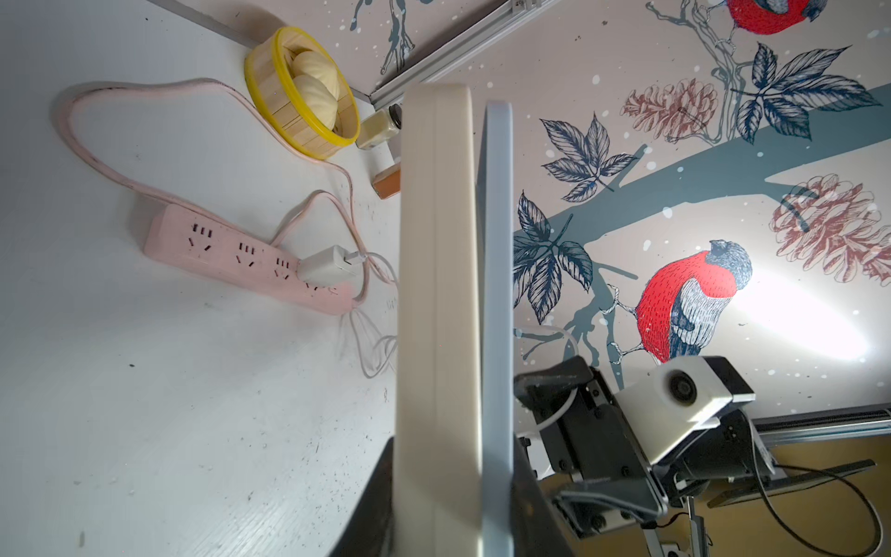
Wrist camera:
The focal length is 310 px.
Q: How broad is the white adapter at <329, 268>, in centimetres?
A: 4.4 centimetres
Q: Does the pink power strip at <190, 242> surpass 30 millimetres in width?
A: Yes.
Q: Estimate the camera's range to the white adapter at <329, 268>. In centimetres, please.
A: The depth is 36.1 centimetres.
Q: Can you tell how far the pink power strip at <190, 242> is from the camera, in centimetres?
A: Approximately 27.7 centimetres.
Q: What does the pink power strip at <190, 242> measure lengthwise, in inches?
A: around 8.9 inches
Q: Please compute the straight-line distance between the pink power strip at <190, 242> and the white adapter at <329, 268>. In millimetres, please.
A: roughly 127 millimetres
